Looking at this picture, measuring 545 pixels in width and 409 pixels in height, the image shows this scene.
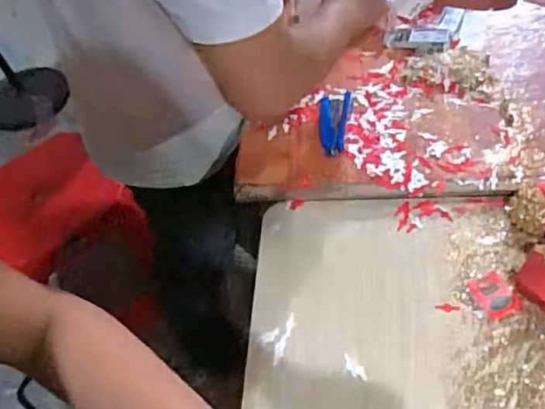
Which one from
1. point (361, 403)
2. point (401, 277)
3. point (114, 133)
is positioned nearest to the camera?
point (361, 403)

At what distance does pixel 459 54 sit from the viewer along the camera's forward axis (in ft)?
3.16

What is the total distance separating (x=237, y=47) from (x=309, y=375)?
1.249 feet

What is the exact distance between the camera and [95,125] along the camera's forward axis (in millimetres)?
886

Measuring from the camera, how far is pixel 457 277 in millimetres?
728

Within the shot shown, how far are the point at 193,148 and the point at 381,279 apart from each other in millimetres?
331

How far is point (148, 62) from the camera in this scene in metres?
0.76

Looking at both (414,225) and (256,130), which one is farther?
(256,130)

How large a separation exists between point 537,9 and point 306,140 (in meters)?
0.53

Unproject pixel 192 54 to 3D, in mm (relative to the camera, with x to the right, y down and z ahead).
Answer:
(-94, -182, 718)

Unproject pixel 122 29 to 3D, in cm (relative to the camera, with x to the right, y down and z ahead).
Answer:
(-17.7, -21.2, 72.0)

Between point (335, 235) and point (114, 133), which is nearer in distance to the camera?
point (335, 235)

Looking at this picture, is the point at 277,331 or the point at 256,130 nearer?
the point at 277,331

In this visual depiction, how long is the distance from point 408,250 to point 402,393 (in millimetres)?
190

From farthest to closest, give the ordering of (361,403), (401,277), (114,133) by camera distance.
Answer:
(114,133) > (401,277) > (361,403)

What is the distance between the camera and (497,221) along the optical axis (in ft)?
2.50

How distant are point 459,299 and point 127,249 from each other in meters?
0.78

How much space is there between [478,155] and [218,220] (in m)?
0.58

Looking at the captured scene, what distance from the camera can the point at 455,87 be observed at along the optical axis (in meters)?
0.91

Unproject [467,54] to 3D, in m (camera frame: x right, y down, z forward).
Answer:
(0.336, -0.258, 0.957)

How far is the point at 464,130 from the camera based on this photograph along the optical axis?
33.52 inches

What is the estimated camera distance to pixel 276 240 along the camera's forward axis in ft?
2.66

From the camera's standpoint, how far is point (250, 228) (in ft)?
3.98
